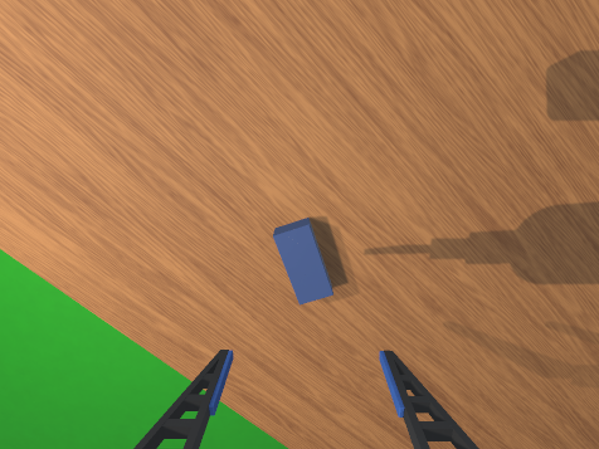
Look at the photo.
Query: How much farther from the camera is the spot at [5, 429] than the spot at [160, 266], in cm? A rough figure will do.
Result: Depth difference is 111 cm.
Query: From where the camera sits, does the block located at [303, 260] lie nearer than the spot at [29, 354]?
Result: yes
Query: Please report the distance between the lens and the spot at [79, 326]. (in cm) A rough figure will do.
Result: The depth is 124 cm.
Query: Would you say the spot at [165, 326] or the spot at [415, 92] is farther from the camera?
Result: the spot at [165, 326]
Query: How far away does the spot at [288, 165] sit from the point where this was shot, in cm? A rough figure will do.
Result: 27 cm, roughly.
